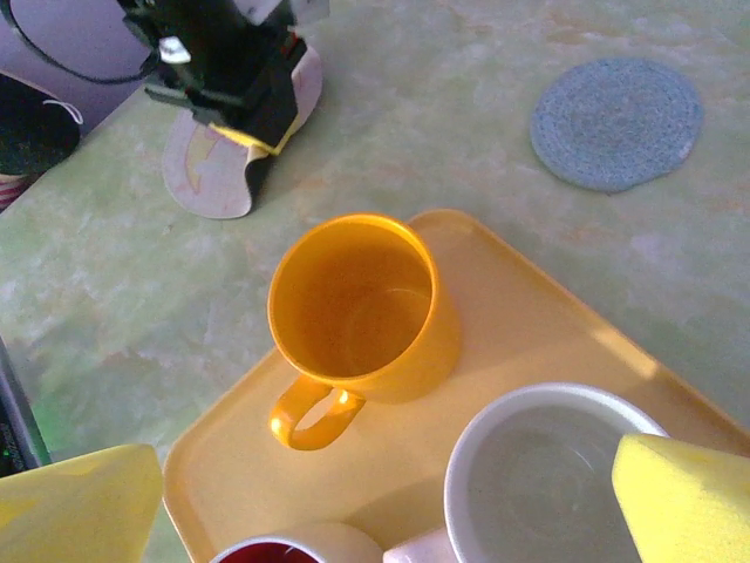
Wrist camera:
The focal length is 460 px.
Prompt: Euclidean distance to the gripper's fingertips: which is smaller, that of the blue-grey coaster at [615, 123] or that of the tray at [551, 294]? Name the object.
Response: the tray

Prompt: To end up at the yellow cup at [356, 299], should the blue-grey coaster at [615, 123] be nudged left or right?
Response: left

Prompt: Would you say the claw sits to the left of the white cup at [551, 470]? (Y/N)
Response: Y

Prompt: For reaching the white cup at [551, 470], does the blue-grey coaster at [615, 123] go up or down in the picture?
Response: down

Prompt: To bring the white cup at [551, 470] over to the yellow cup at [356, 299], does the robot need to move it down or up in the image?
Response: up

